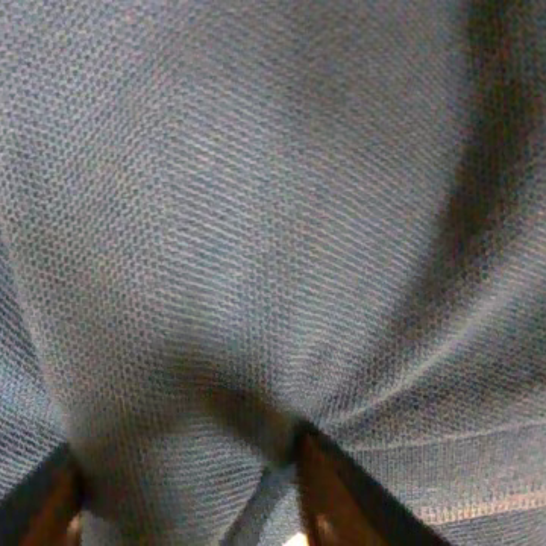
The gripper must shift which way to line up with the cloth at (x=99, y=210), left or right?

left

